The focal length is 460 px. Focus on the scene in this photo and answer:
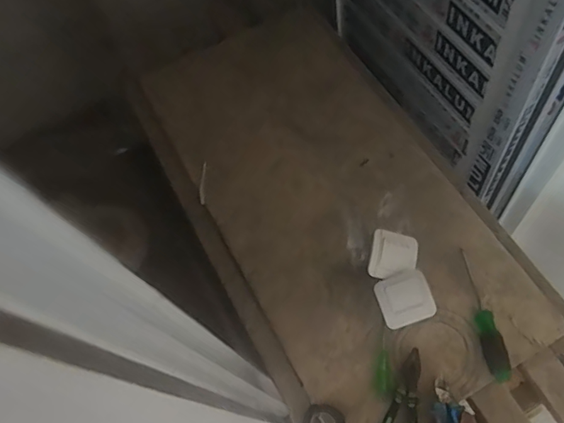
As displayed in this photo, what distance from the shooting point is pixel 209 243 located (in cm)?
83.4

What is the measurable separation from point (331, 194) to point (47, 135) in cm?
90.0

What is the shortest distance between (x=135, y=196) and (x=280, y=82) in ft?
2.100

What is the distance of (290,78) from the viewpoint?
98.2 cm

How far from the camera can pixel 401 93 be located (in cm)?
106.5

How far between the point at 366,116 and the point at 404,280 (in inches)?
14.43

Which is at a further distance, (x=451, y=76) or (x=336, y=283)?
(x=451, y=76)

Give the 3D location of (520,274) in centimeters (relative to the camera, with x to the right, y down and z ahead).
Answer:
(38.4, 10.0, 69.4)

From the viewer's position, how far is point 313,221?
82.2 centimetres

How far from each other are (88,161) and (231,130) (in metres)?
0.641

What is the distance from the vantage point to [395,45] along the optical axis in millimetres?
985

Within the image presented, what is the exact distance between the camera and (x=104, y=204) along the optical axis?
1395 millimetres

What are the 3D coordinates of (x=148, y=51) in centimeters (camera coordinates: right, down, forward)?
(-36.1, -43.6, 142.0)

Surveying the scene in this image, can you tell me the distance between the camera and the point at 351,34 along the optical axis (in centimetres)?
112.4

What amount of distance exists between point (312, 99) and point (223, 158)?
0.707ft

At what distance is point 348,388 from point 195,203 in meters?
0.425

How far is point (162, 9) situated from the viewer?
1399 mm

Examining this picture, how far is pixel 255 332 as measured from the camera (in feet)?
2.477

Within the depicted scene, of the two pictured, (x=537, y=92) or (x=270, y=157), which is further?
(x=270, y=157)

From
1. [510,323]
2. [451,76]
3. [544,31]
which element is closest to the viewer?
[544,31]

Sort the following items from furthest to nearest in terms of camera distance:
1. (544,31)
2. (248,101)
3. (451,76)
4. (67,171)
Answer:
1. (67,171)
2. (248,101)
3. (451,76)
4. (544,31)

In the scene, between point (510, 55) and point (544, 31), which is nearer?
point (544, 31)

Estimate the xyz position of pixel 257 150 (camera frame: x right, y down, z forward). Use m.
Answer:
(-0.040, -0.110, 0.904)
